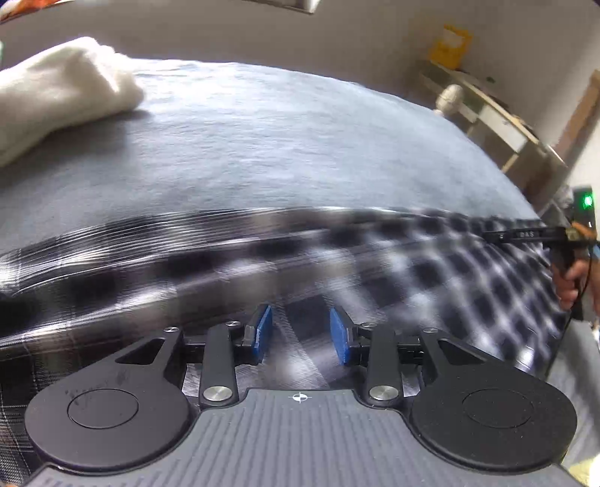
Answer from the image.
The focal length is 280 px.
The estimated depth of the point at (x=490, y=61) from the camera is 115.6 centimeters.
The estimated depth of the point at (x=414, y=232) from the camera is 26.7 centimeters.
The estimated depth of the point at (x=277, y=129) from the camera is 31.9 centimeters.
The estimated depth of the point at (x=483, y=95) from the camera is 101.0 centimeters.
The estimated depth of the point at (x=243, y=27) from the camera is 85.4 centimeters.
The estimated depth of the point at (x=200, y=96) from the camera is 32.2 centimeters.
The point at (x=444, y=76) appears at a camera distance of 116.4 centimeters.
